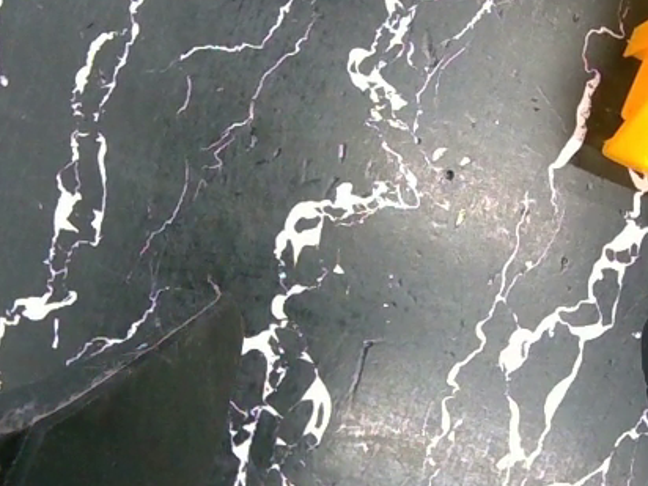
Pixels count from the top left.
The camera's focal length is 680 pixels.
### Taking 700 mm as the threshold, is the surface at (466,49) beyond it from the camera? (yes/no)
No.

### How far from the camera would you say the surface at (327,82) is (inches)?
11.3 in.

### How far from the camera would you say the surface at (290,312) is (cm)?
29.0 cm.

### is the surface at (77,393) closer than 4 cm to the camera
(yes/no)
No.

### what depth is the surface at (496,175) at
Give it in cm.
28.9 cm.

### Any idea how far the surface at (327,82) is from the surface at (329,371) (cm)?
12.1 cm.

